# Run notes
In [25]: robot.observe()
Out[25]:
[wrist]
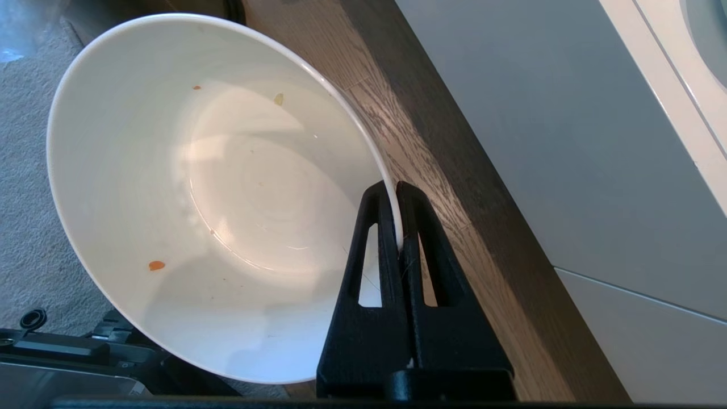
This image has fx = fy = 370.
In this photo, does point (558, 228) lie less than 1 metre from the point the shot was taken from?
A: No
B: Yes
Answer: B
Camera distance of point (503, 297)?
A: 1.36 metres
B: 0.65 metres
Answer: B
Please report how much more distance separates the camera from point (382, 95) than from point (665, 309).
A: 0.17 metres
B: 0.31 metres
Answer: B
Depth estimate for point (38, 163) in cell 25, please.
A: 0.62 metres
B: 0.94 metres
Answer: A
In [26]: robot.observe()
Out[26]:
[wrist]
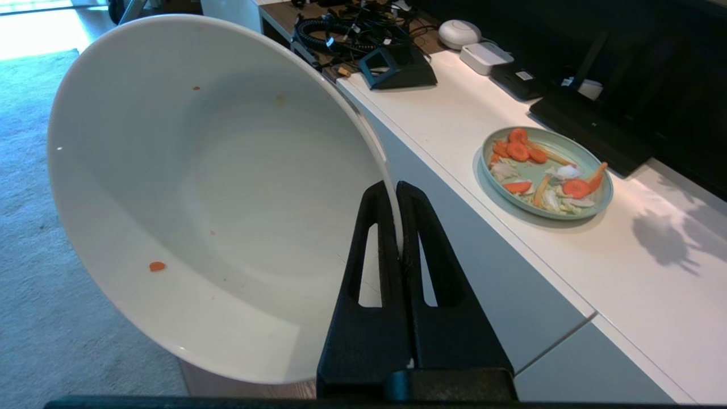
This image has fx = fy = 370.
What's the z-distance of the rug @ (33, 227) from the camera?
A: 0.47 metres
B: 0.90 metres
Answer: B
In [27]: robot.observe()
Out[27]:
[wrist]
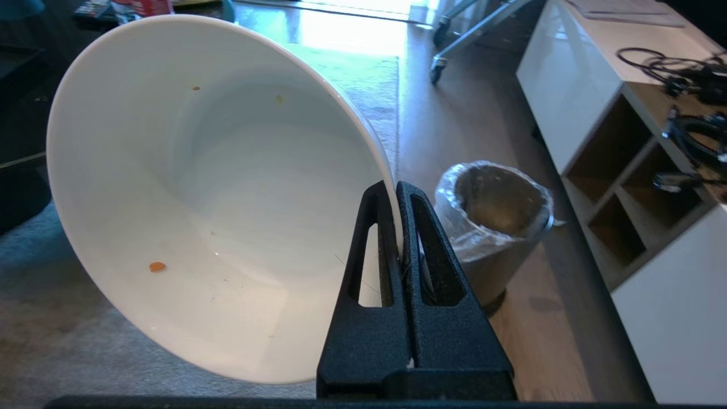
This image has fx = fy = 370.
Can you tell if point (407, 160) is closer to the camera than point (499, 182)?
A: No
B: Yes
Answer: A
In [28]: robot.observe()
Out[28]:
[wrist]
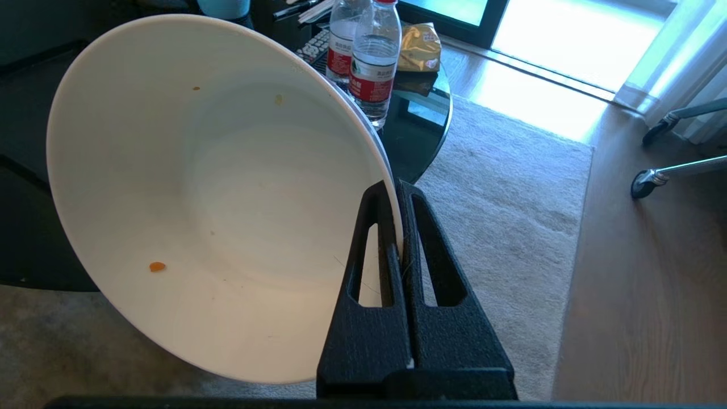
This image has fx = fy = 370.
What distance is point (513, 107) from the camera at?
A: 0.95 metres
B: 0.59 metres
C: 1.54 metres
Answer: C
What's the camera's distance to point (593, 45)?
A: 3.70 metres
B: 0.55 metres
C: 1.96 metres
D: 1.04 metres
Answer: C
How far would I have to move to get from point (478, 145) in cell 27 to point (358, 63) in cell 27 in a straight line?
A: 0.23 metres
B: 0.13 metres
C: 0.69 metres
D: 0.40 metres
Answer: C
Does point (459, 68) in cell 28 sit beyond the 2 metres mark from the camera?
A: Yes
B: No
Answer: B
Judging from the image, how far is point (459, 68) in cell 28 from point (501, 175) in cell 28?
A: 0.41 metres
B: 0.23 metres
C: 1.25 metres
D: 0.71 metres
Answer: D
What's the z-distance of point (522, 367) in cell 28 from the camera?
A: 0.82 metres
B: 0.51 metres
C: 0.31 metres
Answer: A
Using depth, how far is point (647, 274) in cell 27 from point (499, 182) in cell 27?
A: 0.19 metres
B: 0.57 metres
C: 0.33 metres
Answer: C
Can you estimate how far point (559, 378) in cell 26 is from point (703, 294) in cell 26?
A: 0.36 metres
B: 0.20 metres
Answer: B
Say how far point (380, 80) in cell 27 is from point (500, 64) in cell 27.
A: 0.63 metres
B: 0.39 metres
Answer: A
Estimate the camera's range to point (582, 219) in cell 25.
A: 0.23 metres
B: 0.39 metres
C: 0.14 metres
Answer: B
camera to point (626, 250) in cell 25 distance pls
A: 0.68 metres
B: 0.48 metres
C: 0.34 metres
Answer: C
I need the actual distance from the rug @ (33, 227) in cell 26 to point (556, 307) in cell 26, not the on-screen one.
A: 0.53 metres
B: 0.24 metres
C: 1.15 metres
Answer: C
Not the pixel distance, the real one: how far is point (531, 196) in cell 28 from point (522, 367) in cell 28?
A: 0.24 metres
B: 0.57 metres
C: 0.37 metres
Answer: B
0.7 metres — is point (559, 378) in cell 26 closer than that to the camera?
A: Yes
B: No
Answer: A
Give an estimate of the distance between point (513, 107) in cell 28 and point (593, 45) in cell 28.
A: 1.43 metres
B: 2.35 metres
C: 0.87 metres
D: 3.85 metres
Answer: C
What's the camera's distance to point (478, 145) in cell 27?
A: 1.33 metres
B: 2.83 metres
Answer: A
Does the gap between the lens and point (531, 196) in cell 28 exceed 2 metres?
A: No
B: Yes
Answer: A
